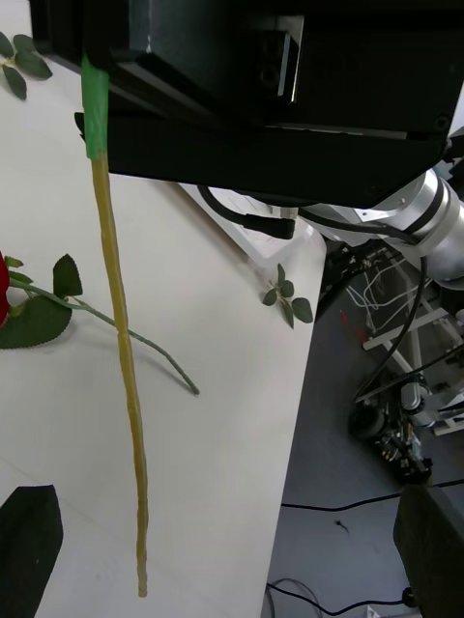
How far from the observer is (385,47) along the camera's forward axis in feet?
0.30

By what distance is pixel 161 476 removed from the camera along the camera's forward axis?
374 millimetres

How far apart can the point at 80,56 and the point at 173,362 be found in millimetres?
393

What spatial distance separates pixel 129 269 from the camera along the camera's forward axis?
18.59 inches

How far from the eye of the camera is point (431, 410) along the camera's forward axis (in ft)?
7.27

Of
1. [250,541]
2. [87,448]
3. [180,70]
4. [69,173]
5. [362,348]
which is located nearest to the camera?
[180,70]

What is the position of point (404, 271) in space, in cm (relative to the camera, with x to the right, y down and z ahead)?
(192.5, -41.4, 416.4)

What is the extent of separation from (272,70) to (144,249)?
17.11 inches

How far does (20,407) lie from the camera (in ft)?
1.03

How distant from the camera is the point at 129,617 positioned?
29.7cm

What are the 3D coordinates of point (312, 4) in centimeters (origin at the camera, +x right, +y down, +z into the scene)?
(2.0, -7.5, 9.1)

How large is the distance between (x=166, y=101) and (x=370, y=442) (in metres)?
2.41

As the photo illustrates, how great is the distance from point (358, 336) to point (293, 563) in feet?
5.80

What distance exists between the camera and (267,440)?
1.659 ft

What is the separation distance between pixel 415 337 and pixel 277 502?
3210mm

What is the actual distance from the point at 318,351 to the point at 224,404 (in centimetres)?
195.3

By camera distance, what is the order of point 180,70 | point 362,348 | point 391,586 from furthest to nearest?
point 362,348 > point 391,586 > point 180,70

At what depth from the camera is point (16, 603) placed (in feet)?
0.26

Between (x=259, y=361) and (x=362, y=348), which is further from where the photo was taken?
(x=362, y=348)

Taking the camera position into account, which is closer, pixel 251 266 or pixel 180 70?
pixel 180 70

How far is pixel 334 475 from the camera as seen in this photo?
6.156ft

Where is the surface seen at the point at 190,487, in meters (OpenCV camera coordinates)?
(-0.040, 0.185, 0.391)
